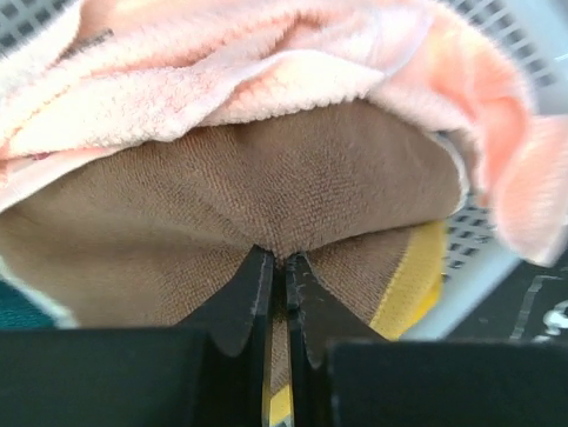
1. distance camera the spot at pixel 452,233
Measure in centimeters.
26.0 centimeters
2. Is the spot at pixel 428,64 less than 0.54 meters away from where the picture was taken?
yes
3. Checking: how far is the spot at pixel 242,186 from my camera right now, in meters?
0.142 meters
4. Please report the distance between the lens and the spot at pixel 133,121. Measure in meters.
0.144 meters
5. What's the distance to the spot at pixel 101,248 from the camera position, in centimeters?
15.4 centimeters
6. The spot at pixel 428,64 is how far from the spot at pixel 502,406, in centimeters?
21.2 centimeters
